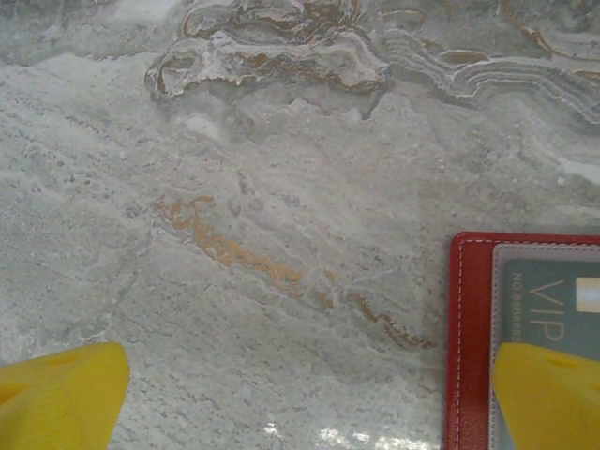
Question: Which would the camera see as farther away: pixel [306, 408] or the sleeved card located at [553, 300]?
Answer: pixel [306, 408]

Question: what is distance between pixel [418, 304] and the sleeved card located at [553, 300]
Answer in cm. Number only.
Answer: 4.3

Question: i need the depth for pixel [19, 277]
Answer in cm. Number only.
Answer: 17.1

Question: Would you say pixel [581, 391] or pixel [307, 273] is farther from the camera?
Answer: pixel [307, 273]

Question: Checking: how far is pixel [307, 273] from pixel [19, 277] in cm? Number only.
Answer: 13.8

